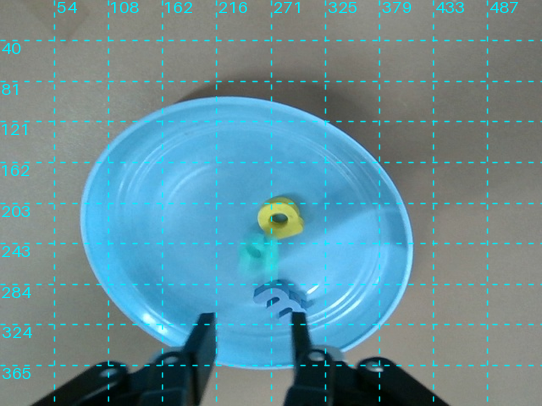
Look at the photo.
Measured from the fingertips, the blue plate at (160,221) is 0.093m away.
